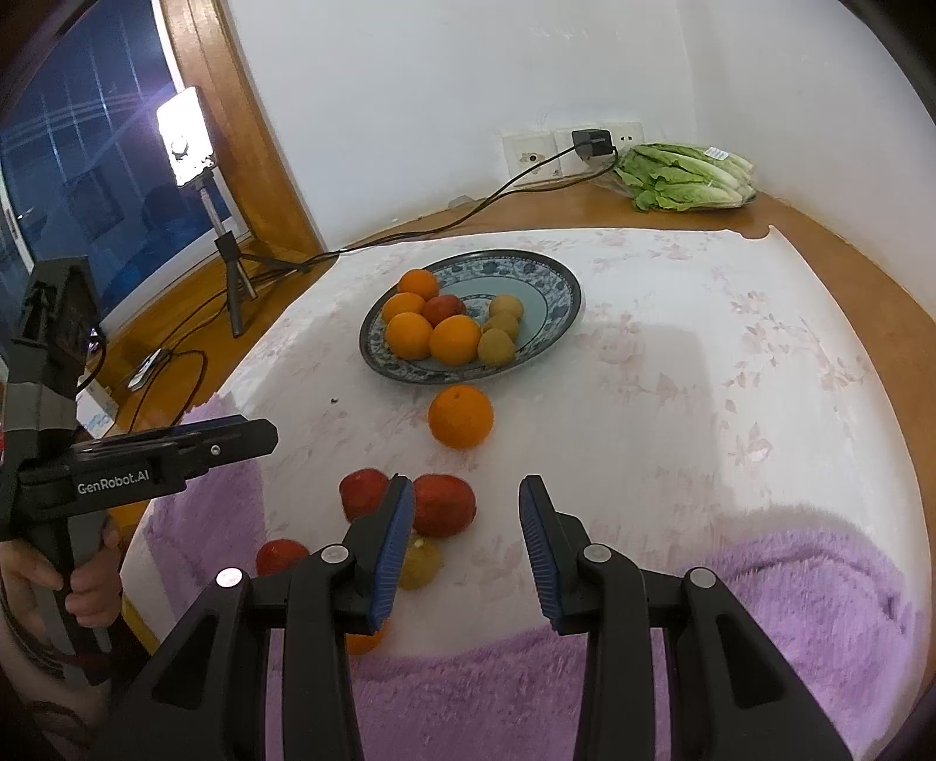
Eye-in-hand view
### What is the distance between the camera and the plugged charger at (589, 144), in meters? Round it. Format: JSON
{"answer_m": 0.43}

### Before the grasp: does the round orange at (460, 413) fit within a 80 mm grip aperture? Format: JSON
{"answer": true}

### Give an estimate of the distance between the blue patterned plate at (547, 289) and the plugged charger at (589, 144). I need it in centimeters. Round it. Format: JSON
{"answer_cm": 35}

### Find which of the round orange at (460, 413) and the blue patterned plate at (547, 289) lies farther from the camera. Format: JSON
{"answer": "blue patterned plate"}

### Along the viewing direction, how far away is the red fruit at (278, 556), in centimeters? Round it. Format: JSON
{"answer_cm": 15}

